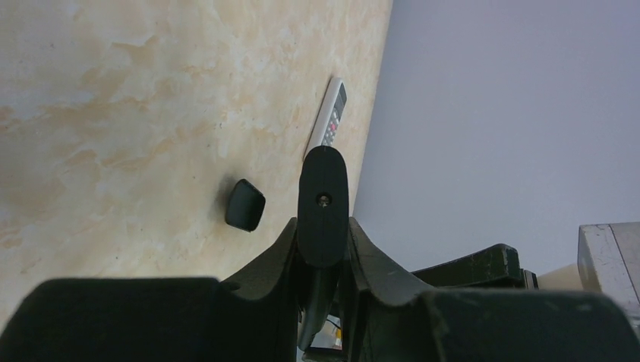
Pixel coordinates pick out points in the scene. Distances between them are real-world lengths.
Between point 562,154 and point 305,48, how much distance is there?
25.80 inches

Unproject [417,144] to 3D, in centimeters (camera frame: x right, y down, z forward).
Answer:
(24.3, -9.0, 81.0)

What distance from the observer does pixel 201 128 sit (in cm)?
23.5

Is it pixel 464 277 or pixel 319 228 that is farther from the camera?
pixel 464 277

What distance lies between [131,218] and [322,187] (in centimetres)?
15.2

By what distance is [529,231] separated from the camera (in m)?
0.753

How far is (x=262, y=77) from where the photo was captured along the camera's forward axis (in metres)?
0.293

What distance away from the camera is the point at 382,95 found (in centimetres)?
81.9

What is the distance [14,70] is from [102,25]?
43 mm

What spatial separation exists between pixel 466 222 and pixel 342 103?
50.8 centimetres

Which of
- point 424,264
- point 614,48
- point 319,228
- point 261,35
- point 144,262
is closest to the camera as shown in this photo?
point 319,228

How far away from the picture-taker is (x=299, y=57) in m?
0.353

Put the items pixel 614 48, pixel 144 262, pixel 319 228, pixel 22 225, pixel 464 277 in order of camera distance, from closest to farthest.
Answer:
1. pixel 319 228
2. pixel 22 225
3. pixel 464 277
4. pixel 144 262
5. pixel 614 48

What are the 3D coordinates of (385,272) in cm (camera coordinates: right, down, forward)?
(1.9, 2.6, 9.2)

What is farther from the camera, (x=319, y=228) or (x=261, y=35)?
(x=261, y=35)

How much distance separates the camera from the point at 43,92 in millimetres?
138

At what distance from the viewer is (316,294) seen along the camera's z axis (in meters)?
0.103

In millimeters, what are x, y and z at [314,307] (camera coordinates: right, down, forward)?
(-2, 44, 113)

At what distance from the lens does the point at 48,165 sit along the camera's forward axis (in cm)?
14.6

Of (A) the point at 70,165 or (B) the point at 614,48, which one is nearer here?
(A) the point at 70,165

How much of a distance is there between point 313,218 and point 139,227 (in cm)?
15.7

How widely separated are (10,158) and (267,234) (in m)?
0.266

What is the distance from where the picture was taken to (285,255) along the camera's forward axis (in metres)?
0.103
